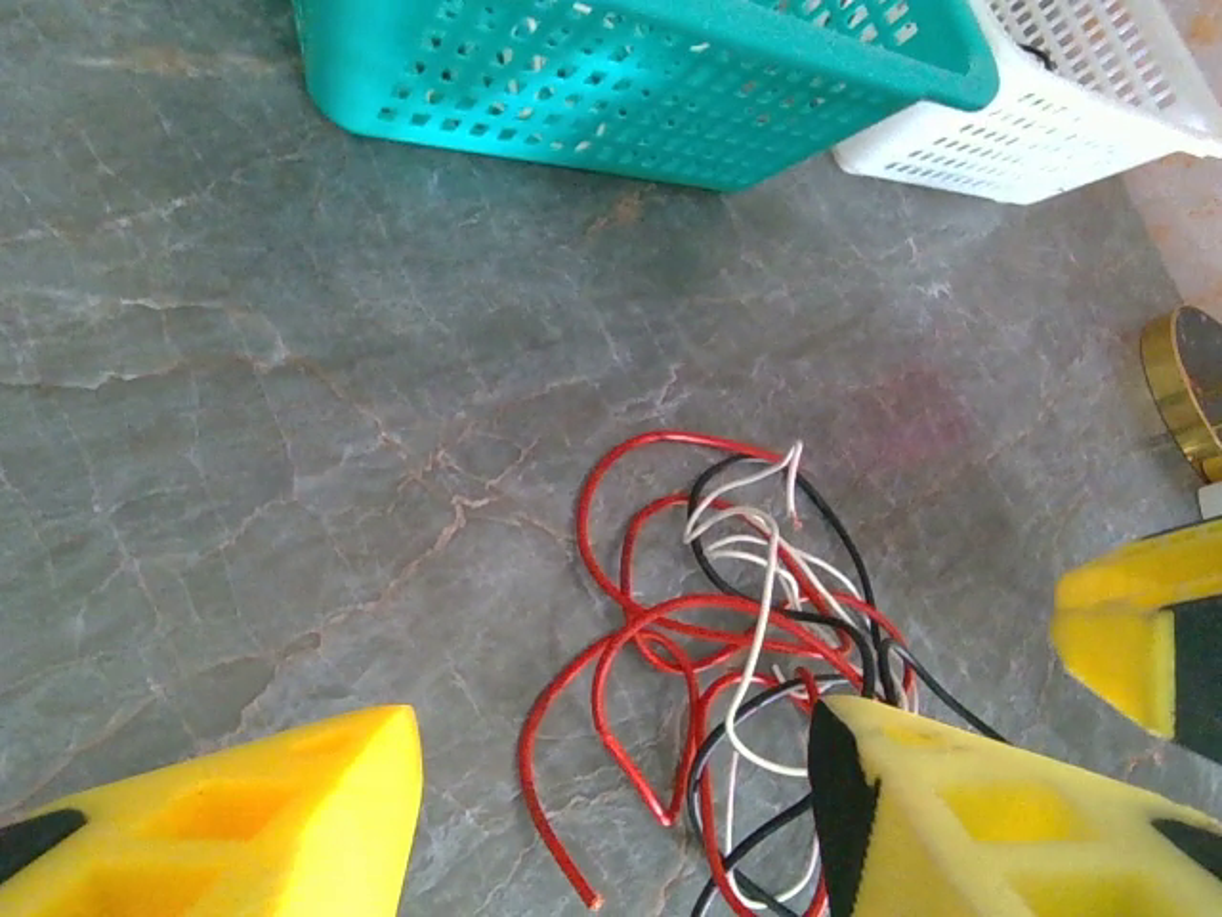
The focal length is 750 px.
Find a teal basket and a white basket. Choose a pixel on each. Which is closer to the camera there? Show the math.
Teal basket: at (711, 94), depth ≈ 24.7 cm
White basket: at (1041, 119), depth ≈ 34.3 cm
Depths: 24.7 < 34.3
Closer: teal basket
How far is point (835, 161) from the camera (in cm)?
40.4
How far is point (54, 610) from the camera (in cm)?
16.5
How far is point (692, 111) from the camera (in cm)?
25.7
